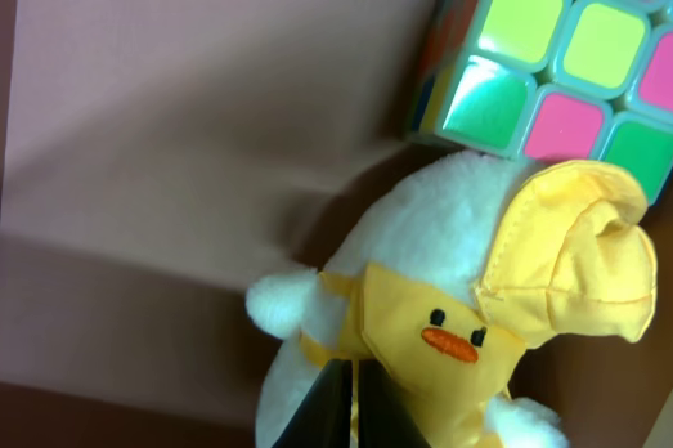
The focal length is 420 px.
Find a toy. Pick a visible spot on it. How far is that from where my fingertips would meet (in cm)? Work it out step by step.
Where the fingertips would meet: pixel (345, 383), depth ≈ 9.5 cm
Toy: pixel (469, 272), depth ≈ 8.8 cm
Forward = object depth − fingertip depth = 8.8 − 9.5 = -0.7 cm
Right of the fingertips ≈ 2.6 cm
Down from the fingertips ≈ -2.6 cm
Total distance = √(forward² + right² + down²) = √((-0.7)² + 2.6² + (-2.6)²) = 3.7 cm
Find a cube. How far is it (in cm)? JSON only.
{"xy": [646, 142], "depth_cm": 9.2}
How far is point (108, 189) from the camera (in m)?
0.15
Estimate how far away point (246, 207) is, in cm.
15.1
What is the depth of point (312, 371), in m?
0.10
